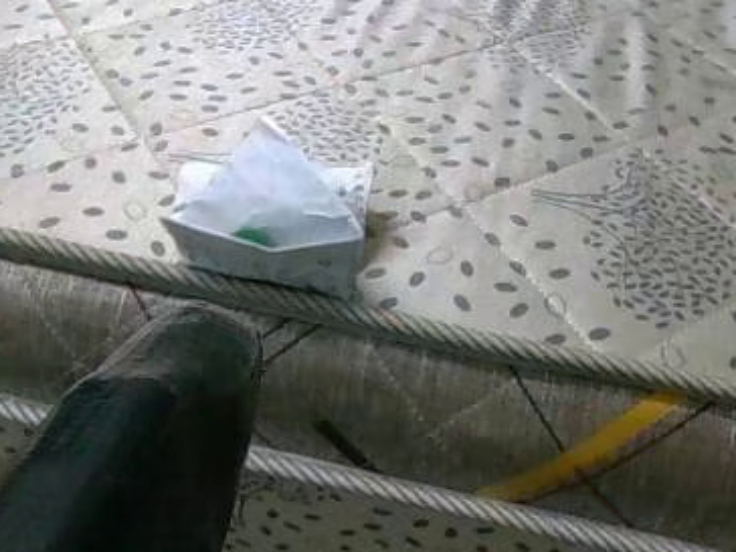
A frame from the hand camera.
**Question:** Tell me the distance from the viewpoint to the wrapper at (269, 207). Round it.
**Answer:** 32 centimetres

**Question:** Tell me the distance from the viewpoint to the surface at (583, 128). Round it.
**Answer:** 41 centimetres

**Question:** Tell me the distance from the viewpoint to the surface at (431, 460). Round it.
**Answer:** 33 centimetres

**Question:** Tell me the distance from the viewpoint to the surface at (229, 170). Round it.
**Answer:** 33 centimetres

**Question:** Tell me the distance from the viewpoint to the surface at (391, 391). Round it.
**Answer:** 32 centimetres

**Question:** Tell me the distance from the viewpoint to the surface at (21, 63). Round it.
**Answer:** 44 centimetres

